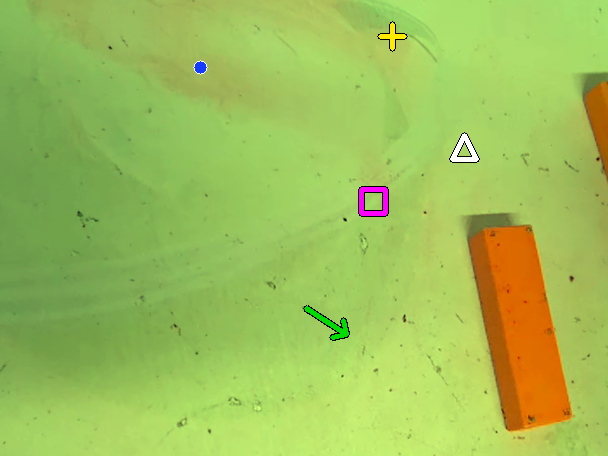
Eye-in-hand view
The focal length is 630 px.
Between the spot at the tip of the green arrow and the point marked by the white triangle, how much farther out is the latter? About 50 mm
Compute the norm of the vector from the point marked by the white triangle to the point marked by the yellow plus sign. About 60 mm
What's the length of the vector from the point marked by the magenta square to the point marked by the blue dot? About 87 mm
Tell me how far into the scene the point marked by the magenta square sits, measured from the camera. About 291 mm
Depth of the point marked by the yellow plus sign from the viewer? About 323 mm
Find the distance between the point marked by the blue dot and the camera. About 286 mm
